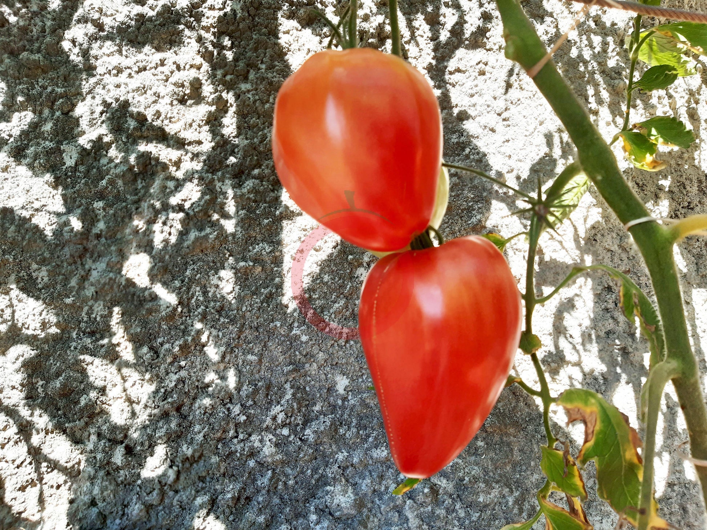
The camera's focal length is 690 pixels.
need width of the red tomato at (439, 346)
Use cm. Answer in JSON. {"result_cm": 5.7}
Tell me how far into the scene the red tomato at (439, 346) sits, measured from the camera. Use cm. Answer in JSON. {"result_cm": 24.8}
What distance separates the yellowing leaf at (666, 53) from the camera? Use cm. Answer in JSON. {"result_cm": 37.7}
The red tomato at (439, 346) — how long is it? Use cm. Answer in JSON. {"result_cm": 8.8}
